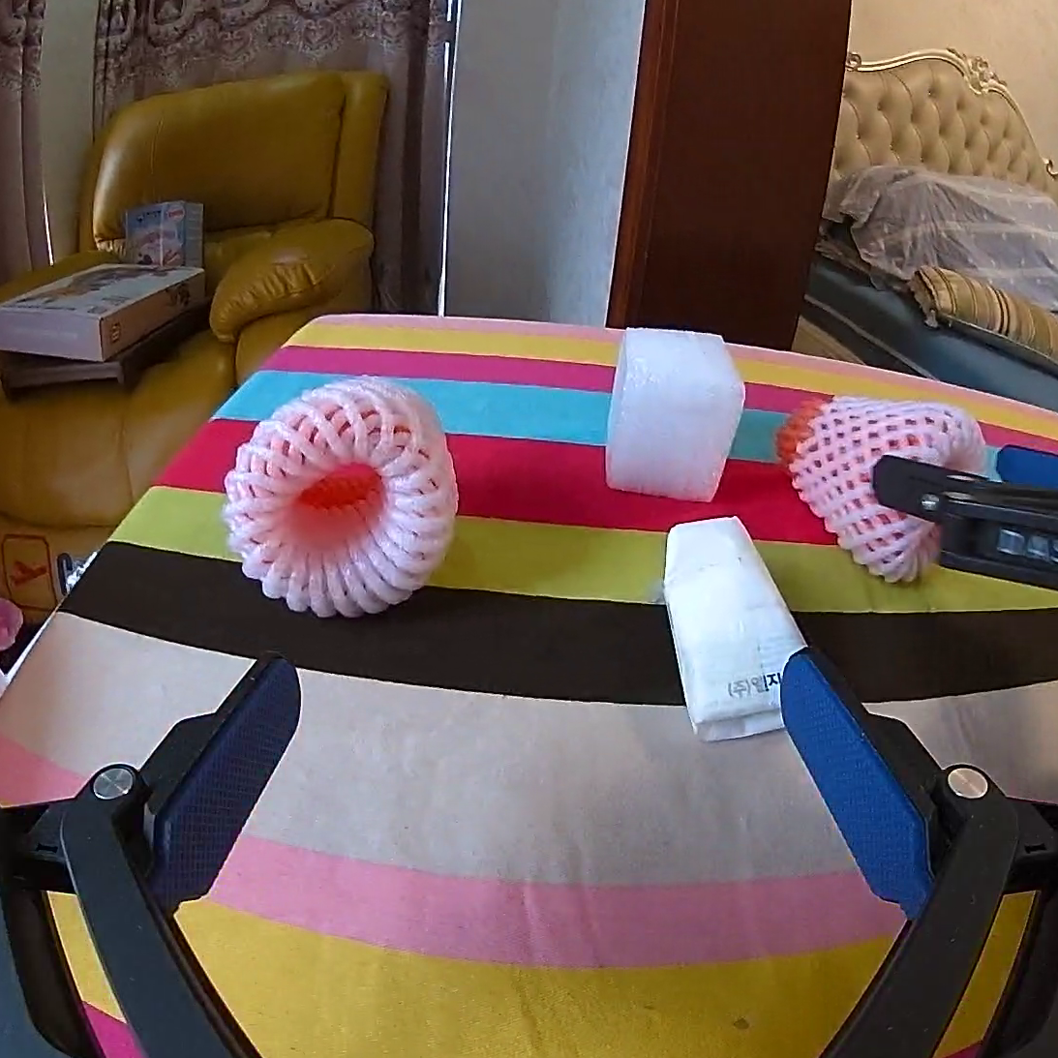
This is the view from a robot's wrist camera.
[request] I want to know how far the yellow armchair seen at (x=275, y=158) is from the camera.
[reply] Depth: 115.0 centimeters.
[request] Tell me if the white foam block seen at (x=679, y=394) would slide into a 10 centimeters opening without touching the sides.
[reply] yes
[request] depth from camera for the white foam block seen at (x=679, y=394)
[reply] Estimated at 23.6 centimeters.
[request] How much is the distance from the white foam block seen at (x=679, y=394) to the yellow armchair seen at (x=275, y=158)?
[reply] ~136.9 centimeters
